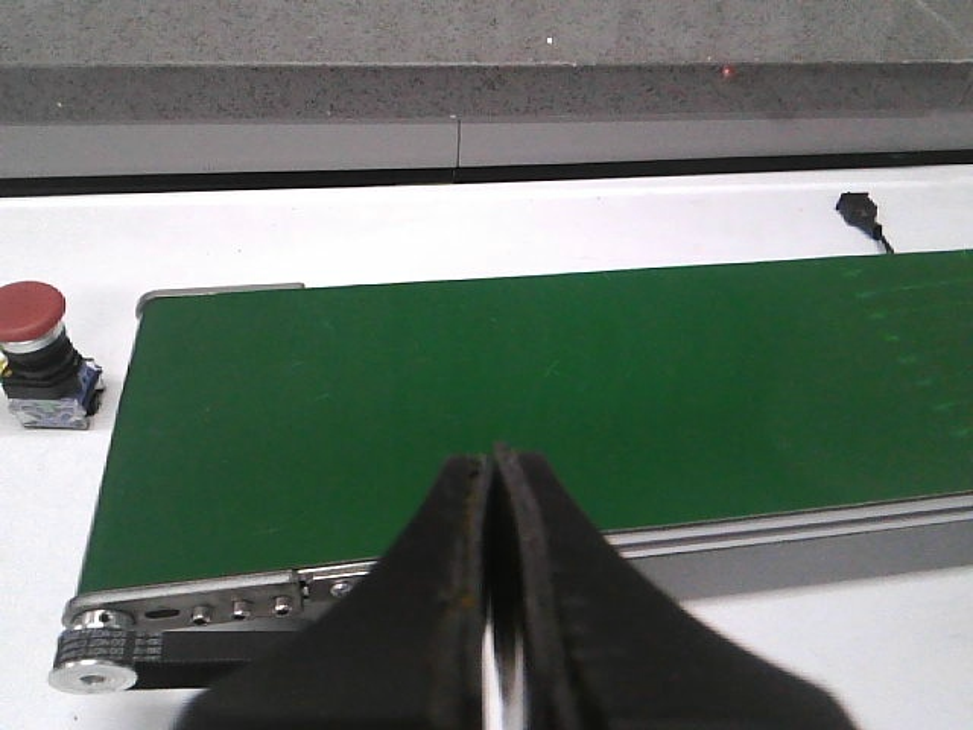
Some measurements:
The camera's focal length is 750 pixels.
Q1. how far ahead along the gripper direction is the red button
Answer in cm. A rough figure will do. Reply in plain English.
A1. The gripper's remaining advance to be level with the red button is 24 cm.

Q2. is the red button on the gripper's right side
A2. No.

